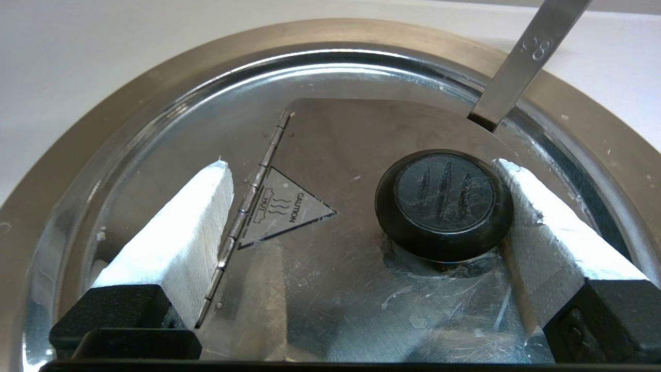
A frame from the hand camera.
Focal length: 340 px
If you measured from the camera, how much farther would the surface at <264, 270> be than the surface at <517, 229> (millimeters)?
21
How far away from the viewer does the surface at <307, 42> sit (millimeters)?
195
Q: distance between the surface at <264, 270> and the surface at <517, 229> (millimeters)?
89
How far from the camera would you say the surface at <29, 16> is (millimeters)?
224
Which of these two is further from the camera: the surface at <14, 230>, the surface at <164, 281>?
surface at <14, 230>
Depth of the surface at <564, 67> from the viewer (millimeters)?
204
